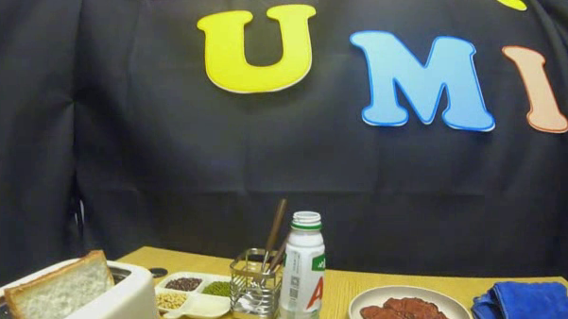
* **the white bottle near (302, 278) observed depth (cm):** 34
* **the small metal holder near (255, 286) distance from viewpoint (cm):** 39
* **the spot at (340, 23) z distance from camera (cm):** 74
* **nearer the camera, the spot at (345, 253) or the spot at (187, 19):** spot at (345, 253)
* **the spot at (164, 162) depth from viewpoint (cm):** 77
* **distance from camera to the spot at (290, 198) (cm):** 71
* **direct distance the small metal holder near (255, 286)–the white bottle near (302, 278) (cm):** 9
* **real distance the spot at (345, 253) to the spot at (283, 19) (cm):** 72
